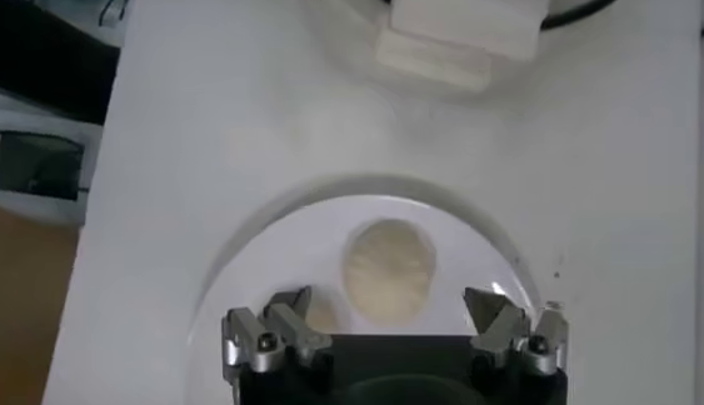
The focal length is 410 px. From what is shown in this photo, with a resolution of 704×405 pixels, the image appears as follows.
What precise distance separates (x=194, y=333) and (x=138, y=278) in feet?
0.237

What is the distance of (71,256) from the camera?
3.609 feet

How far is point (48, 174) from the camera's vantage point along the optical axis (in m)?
0.890

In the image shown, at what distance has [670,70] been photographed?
1.373 ft

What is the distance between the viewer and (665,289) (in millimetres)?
392

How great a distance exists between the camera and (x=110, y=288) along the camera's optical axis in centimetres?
37.0

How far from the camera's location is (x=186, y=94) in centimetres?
39.4

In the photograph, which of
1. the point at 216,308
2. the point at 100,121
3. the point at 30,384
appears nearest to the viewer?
the point at 216,308

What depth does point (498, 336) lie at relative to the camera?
0.156 m

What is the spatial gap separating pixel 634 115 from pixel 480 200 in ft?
0.631

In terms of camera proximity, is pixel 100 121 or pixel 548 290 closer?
pixel 548 290

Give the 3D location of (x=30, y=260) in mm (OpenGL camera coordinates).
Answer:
(-835, -151, -1095)

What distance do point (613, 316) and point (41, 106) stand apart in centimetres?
100.9

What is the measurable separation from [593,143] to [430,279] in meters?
0.220

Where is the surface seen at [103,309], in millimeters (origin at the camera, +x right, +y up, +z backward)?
(-218, -94, -368)

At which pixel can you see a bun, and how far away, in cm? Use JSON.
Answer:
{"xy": [390, 269], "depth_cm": 37.3}

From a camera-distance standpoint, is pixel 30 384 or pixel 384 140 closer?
pixel 384 140

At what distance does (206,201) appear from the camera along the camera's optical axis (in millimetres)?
382
